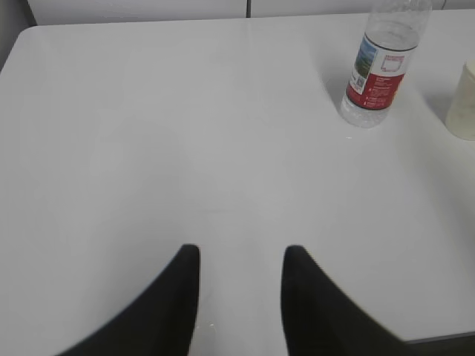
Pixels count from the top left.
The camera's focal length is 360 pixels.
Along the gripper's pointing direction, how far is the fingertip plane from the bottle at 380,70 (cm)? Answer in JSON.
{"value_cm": 33.0}

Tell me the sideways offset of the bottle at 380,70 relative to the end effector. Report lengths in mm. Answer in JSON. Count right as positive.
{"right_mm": 158}

